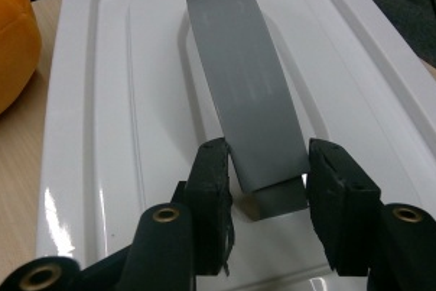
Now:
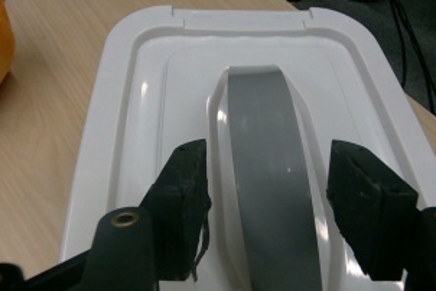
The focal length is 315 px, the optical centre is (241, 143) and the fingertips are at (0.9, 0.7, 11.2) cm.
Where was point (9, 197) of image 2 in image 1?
[33, 200]
